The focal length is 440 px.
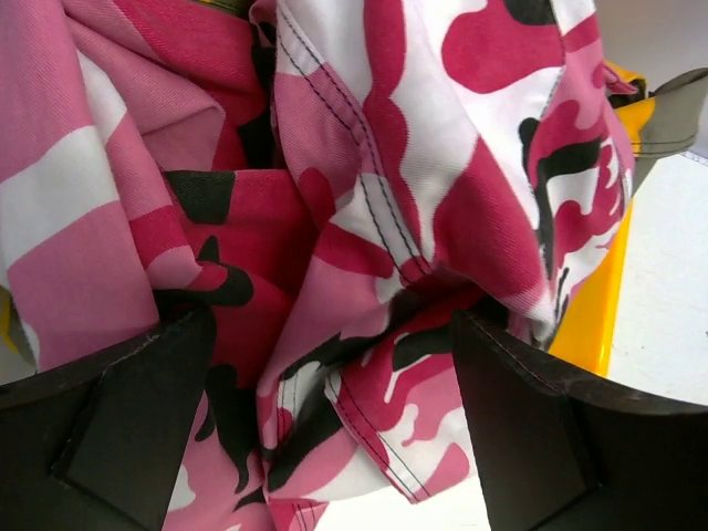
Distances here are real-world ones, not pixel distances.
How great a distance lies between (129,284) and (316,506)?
0.499 ft

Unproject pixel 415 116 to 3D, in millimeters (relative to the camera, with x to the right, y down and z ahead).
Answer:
(17, -41, 117)

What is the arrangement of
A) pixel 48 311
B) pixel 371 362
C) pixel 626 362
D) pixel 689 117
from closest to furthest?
pixel 48 311 → pixel 371 362 → pixel 689 117 → pixel 626 362

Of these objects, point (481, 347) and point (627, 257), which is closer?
point (481, 347)

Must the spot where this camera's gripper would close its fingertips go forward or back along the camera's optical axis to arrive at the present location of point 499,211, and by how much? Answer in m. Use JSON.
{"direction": "back", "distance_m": 0.031}

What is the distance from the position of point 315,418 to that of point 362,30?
15.0cm

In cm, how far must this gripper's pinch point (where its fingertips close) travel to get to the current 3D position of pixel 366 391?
5.0

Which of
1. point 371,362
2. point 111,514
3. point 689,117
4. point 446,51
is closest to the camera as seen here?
point 111,514

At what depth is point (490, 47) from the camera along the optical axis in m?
0.162

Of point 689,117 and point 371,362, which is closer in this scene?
point 371,362

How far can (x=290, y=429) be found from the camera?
0.599 feet

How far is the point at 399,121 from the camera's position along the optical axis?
0.389ft

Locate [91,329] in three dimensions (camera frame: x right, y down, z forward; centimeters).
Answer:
(-7.0, 1.7, 11.4)

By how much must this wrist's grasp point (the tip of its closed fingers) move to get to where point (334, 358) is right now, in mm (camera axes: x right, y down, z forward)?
(-2, 21, 31)

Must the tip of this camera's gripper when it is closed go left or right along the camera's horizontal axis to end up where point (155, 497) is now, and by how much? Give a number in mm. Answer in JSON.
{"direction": "left", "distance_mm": 44}

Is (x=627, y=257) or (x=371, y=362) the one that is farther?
(x=627, y=257)

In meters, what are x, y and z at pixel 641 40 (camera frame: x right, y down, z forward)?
(0.199, -0.157, 0.295)

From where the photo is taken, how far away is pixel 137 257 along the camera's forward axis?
0.371 ft

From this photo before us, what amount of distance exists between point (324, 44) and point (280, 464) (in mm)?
162

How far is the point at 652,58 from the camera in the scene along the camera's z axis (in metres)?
0.307

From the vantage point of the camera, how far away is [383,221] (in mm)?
131

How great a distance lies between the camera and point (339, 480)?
193mm

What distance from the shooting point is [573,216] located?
233 mm

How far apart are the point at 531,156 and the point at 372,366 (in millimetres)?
117

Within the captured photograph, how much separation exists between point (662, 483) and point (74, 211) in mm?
125

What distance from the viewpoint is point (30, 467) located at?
6.5cm
